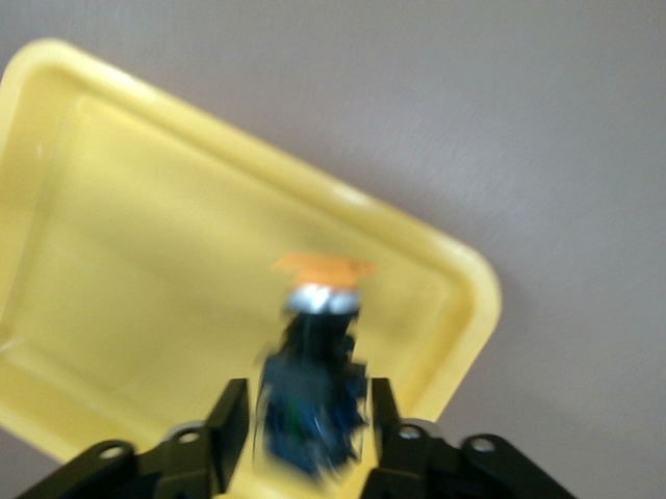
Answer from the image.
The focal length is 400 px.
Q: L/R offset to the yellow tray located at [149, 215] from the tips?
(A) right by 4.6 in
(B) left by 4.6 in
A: (B) left by 4.6 in
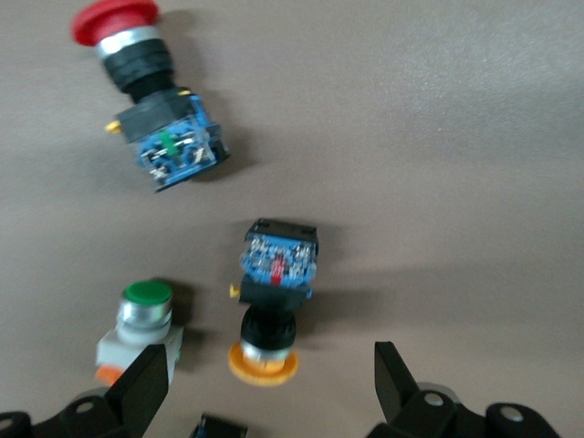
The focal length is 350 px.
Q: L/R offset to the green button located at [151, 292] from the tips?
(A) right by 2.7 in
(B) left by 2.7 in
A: (B) left by 2.7 in
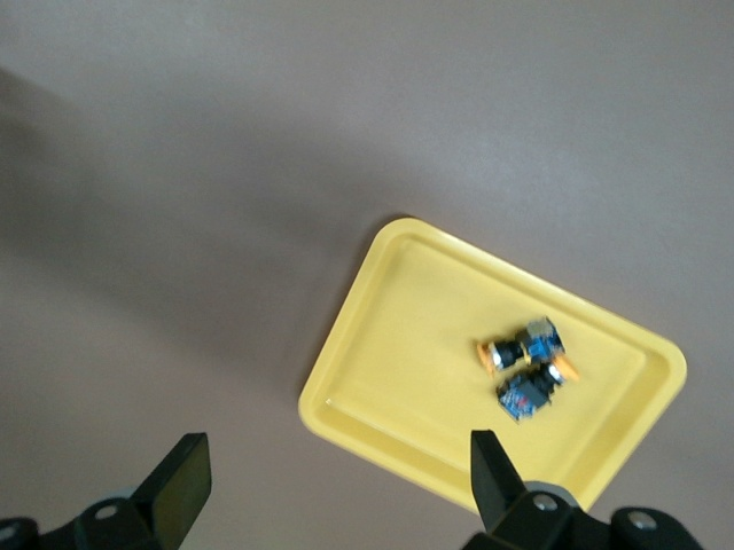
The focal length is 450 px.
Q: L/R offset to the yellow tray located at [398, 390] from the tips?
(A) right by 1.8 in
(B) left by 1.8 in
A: (A) right by 1.8 in
